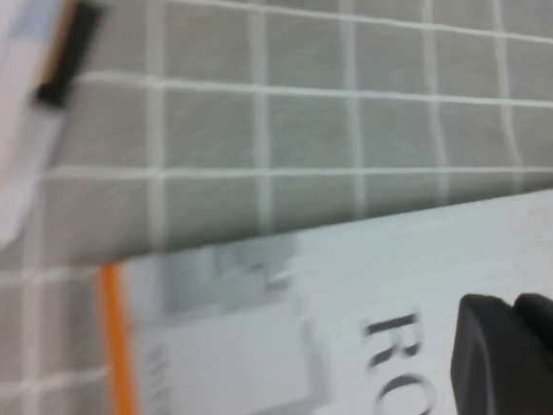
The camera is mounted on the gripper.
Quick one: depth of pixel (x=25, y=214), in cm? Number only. 23
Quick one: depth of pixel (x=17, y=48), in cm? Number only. 22
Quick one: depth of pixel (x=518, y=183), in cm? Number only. 31
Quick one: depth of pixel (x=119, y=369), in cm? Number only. 21
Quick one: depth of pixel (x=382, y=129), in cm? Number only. 29
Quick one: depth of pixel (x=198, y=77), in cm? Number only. 26
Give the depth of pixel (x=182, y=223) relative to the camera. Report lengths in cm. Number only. 25
